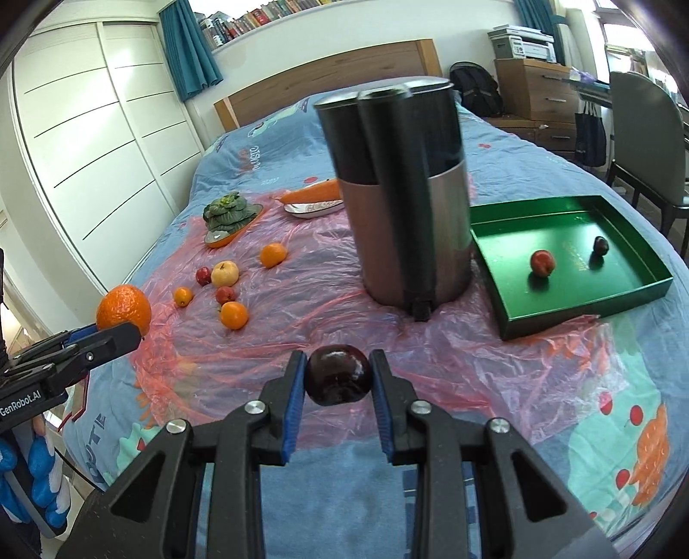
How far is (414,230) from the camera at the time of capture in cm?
16.0

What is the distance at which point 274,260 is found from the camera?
43.4 cm

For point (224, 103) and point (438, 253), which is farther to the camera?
point (224, 103)

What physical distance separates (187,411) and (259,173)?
3.300 ft

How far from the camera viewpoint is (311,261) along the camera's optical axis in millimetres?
406

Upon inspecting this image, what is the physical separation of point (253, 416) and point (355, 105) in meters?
0.197

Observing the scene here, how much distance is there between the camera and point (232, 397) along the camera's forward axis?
271mm

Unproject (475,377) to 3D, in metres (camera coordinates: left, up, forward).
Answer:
(-0.117, -0.075, 0.195)

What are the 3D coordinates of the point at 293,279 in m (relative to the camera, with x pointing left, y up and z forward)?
(0.065, 0.014, 0.392)

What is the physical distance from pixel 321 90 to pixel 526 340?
5.945 feet

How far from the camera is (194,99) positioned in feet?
4.660

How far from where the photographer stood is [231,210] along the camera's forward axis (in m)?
0.578

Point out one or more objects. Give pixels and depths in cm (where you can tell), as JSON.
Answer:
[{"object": "green tray", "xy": [572, 297]}, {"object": "dark plum", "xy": [601, 245]}, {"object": "red fruit", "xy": [542, 262], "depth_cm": 24.0}, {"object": "pink plastic sheet", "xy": [276, 344], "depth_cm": 31.4}]

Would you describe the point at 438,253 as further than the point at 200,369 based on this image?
No

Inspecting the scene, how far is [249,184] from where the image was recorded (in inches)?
35.95

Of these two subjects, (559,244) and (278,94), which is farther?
(278,94)

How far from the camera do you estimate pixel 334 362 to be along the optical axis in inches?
4.24

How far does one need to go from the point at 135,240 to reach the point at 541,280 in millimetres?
1535
